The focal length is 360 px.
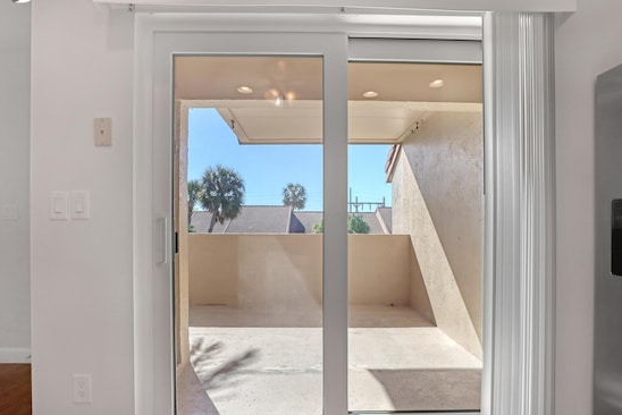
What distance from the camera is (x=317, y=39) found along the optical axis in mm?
1755

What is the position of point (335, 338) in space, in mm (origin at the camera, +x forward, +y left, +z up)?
(1723, -120, -638)

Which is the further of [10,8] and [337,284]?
[10,8]

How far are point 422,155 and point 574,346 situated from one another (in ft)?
3.71

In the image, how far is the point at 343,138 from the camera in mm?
1744

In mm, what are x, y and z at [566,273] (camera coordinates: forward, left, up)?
(1599, -1170, -304)

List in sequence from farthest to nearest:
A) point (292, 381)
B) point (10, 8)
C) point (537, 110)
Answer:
point (10, 8) > point (292, 381) > point (537, 110)

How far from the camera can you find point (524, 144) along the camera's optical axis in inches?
59.2

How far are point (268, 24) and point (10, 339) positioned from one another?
2.94 meters

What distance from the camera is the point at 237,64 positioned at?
1.80m

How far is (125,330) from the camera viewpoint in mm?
1647

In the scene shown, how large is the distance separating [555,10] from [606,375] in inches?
61.3

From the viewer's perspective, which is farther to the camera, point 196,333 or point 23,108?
point 23,108

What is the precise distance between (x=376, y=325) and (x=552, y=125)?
48.6 inches

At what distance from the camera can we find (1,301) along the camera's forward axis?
273 cm

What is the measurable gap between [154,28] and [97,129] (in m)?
0.56

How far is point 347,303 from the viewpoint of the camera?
69.0 inches

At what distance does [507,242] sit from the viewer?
59.2 inches

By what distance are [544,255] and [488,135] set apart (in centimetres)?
57

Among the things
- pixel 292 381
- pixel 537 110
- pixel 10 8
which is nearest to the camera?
pixel 537 110

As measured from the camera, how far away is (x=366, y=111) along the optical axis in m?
1.83

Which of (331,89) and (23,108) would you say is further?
(23,108)

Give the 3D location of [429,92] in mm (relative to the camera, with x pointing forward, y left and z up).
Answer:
(1877, -625, 604)
